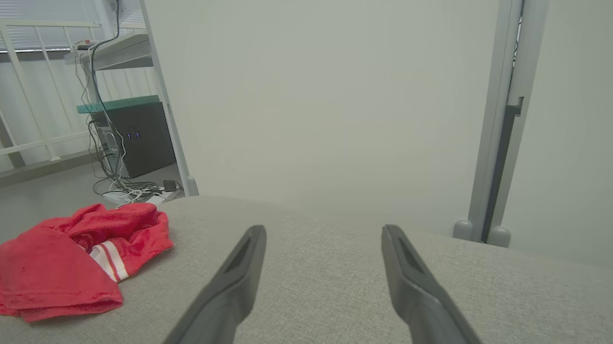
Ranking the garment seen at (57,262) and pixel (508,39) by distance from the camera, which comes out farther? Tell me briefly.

Pixel (508,39), I'd say.

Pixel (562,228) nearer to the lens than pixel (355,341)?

no

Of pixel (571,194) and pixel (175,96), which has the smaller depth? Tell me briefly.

Going with pixel (571,194).

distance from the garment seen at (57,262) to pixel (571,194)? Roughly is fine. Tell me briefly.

Straight line: 760 millimeters.

